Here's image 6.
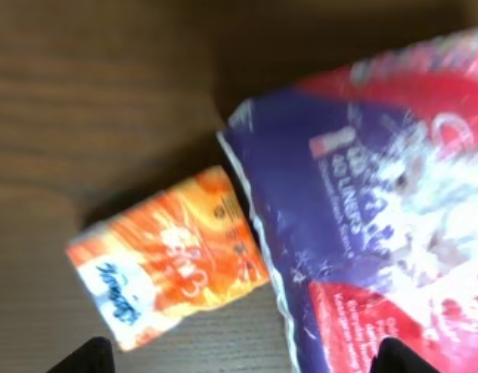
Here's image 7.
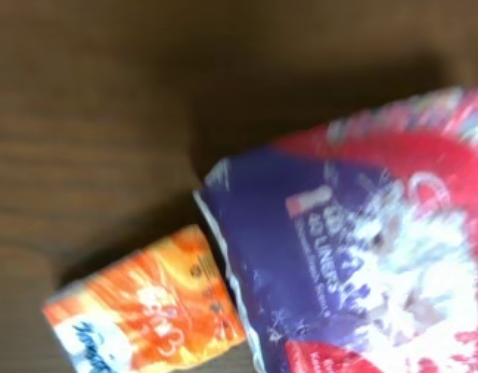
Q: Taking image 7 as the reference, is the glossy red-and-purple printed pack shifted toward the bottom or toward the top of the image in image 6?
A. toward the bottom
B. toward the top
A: B.
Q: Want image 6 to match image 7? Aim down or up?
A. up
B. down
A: A.
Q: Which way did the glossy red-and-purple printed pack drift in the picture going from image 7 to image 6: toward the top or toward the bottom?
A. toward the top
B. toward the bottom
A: A.
